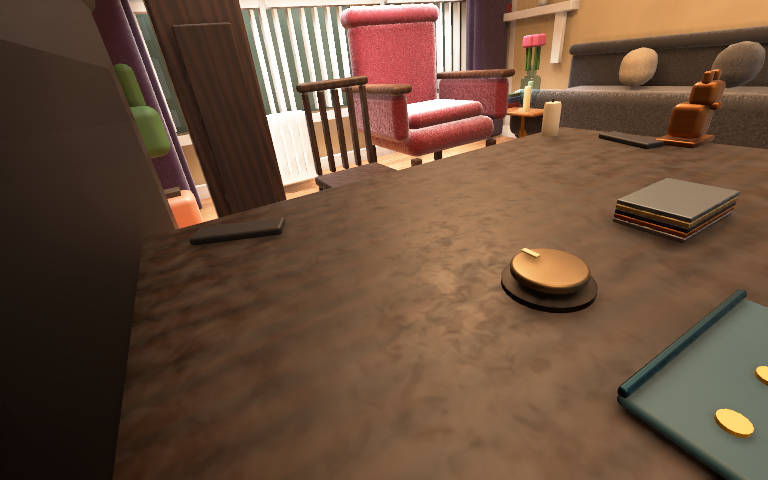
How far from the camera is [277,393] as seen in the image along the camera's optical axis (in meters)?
0.33

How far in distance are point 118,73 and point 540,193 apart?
2.84 metres

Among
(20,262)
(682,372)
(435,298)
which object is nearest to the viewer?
(20,262)

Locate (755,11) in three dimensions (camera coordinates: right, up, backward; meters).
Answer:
(2.633, 1.619, -2.475)

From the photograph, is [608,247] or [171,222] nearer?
[608,247]

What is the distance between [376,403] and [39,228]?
1.087ft

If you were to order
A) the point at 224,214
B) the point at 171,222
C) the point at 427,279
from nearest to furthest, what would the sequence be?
the point at 427,279
the point at 171,222
the point at 224,214

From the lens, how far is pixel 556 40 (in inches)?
143.82

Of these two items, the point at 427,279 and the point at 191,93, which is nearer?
the point at 427,279

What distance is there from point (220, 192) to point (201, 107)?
444 millimetres

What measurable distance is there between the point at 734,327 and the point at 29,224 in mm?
636

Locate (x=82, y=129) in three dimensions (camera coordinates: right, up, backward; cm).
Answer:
(-47.2, 17.3, -54.7)

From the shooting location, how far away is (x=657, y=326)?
1.190ft

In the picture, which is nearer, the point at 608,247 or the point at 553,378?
the point at 553,378

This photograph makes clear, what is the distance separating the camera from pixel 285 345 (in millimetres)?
392

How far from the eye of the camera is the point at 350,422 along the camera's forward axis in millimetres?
300

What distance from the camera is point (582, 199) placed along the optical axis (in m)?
0.67

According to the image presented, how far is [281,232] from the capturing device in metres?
0.66

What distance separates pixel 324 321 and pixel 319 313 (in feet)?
0.06

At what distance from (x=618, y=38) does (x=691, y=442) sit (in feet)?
13.49

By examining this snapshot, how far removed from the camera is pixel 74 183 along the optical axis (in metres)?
0.43

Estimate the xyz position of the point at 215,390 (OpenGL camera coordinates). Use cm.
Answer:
(-16.6, -14.9, -34.5)

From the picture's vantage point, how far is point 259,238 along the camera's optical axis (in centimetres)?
65.1
